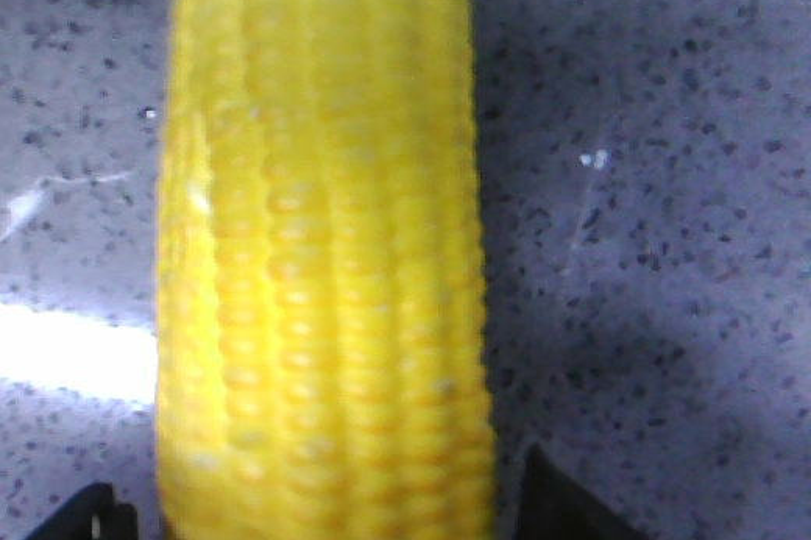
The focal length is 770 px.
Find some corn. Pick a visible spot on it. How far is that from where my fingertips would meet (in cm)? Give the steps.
Where the fingertips would meet: pixel (326, 534), depth ≈ 11.7 cm
Corn: pixel (323, 436), depth ≈ 9.0 cm
Forward = object depth − fingertip depth = 9.0 − 11.7 = -2.7 cm
Right of the fingertips ≈ -0.1 cm
Down from the fingertips ≈ -1.9 cm
Distance = √(forward² + right² + down²) = √((-2.7)² + (-0.1)² + (-1.9)²) = 3.3 cm
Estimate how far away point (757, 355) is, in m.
0.14
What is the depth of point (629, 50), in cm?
13.2
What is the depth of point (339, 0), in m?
0.09
